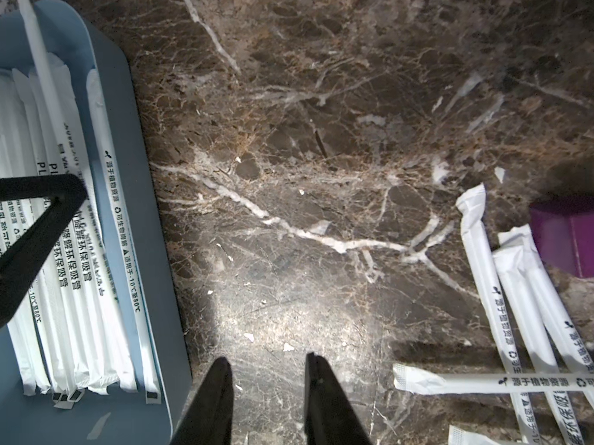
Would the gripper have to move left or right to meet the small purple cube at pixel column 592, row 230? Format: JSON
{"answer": "right"}
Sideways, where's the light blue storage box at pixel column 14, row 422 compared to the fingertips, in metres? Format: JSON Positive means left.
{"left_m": 0.207}
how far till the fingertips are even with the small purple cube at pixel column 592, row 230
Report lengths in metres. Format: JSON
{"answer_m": 0.052}
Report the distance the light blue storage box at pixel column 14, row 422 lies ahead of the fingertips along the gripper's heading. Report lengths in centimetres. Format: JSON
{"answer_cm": 7.3}
